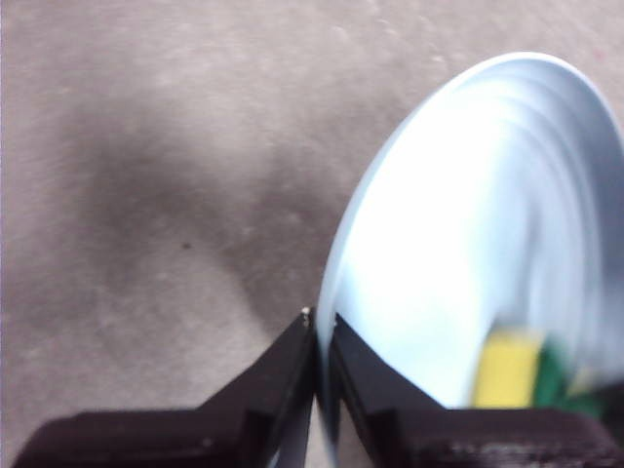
[INFO] further back: pixel 24,79 or pixel 411,336: pixel 24,79
[INFO] which nearer pixel 590,208 vs the plate at 458,253: the plate at 458,253
[INFO] spatial distance pixel 472,190 to the plate at 458,253: 1.0 inches
[INFO] larger camera distance pixel 358,411 or pixel 467,293: pixel 467,293
[INFO] shallower of pixel 472,190 and pixel 287,207: pixel 472,190
